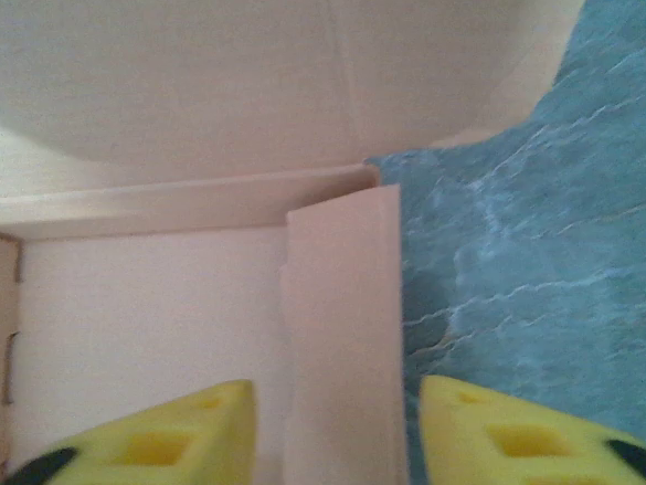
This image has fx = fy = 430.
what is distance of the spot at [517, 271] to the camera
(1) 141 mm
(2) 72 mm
1
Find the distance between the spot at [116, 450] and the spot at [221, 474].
16 mm
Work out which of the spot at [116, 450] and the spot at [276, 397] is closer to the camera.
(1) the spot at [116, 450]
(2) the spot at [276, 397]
1
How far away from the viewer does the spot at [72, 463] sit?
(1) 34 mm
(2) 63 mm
2
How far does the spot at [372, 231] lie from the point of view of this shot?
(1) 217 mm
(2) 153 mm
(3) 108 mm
3
